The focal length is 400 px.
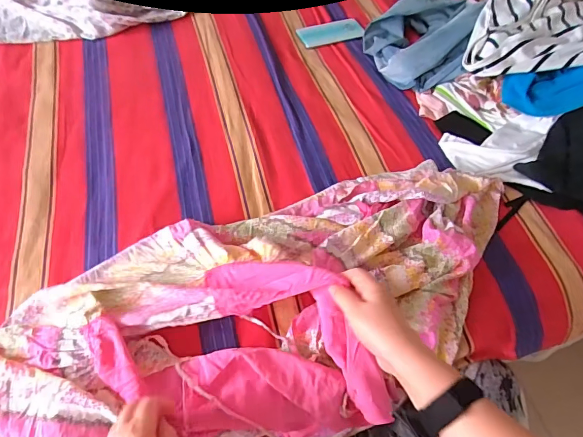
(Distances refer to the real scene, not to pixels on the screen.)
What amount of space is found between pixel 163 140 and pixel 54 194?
0.653ft

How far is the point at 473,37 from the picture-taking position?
79.8 centimetres

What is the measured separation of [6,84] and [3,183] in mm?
266

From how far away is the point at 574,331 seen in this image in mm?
624

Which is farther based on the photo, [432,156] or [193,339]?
[432,156]

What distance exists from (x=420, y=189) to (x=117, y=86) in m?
0.618

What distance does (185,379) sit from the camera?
484mm

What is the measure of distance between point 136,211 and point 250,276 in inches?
9.52

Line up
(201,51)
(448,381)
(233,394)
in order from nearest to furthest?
(448,381), (233,394), (201,51)

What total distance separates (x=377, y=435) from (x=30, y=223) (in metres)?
0.706

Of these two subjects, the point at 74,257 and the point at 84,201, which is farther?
the point at 84,201

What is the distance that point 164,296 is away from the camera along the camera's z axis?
0.522 meters

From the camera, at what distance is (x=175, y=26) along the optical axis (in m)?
0.931

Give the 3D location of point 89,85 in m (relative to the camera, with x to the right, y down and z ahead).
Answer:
(-0.404, -0.266, 0.805)

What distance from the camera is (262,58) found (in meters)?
0.869

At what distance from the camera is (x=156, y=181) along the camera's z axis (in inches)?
26.52

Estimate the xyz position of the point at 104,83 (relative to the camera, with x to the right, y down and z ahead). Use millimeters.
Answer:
(-375, -271, 809)

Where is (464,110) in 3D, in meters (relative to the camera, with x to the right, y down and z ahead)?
(0.338, -0.211, 0.787)

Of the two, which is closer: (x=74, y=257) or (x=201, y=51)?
(x=74, y=257)

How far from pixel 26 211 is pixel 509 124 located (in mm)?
856

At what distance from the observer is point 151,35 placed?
90.4 cm

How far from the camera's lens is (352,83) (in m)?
0.844

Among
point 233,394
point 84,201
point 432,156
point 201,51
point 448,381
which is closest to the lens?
point 448,381
